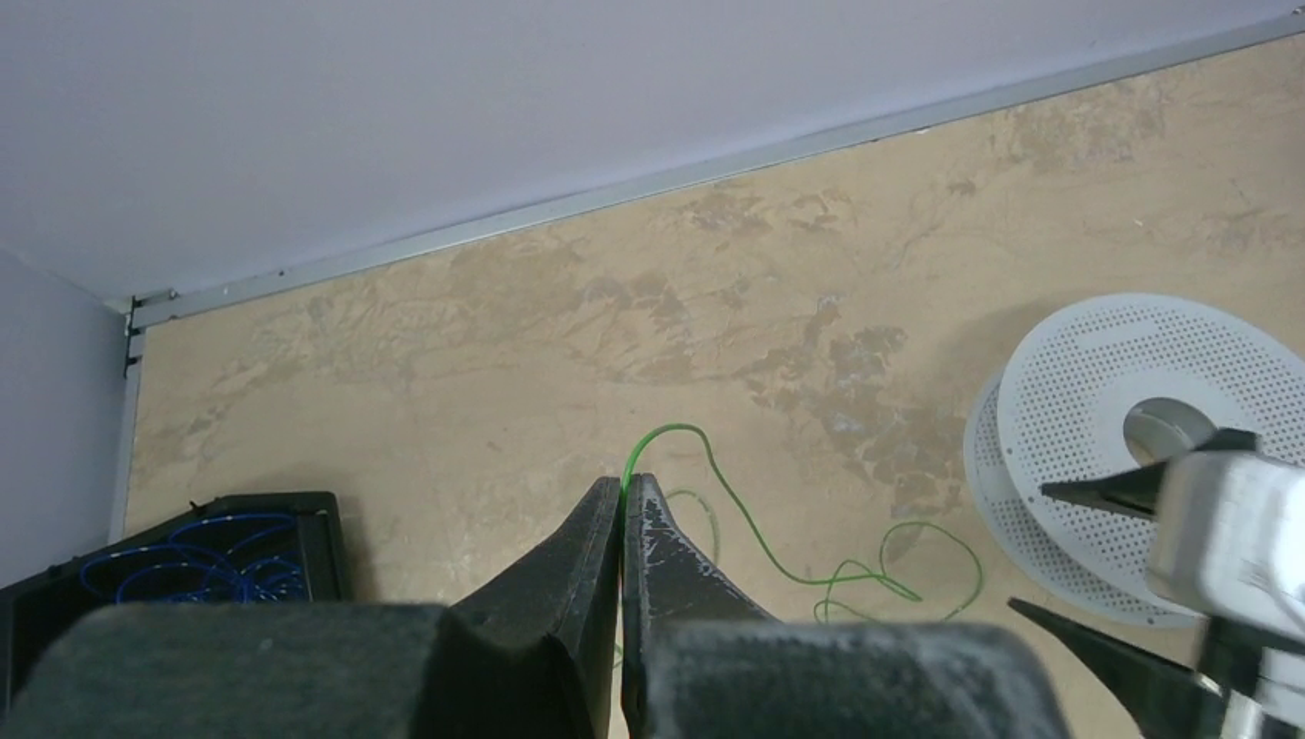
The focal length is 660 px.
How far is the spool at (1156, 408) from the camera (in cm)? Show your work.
Real size ~ 20.4 cm
Edge pixels: (1035, 579), (1223, 314)
Size in pixels = sqrt((1223 - 1035)**2 + (579 - 314)**2) = 325 px
Distance from the camera = focal length * real size / size in pixels = 660 * 20.4 / 325 = 41.4 cm
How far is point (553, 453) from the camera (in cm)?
48.4
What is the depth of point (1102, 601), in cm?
40.9
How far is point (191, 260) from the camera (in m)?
0.57
